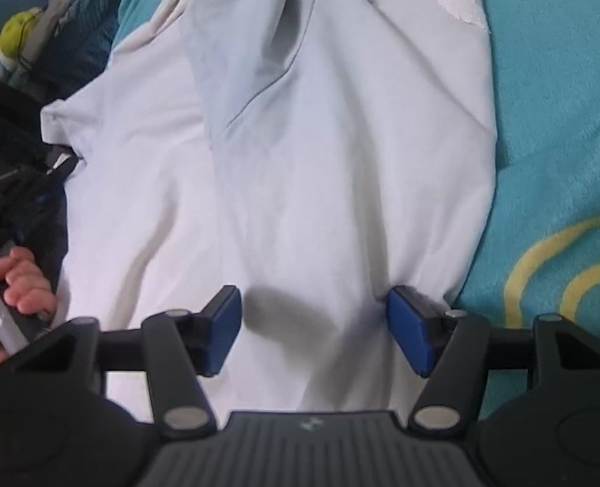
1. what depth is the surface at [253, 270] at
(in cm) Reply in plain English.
Its depth is about 17.3 cm.
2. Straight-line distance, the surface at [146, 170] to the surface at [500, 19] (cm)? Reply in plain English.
23.8 cm or so.
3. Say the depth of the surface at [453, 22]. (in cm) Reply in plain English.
It's 17.2 cm away.
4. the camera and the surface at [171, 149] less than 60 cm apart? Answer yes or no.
Yes
